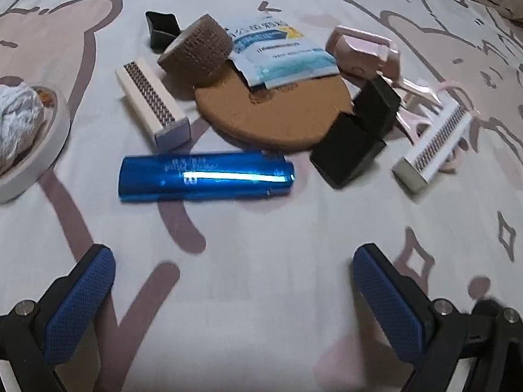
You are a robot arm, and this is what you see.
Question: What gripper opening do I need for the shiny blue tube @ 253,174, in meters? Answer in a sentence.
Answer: Side to side, the width of the shiny blue tube @ 253,174 is about 0.021 m.

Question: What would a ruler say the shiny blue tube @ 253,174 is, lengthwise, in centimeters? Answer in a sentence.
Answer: In the real world, the longest dimension of the shiny blue tube @ 253,174 is about 8.0 cm.

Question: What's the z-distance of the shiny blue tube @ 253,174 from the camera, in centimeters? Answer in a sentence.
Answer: In this image, the depth of the shiny blue tube @ 253,174 is roughly 12.6 cm.

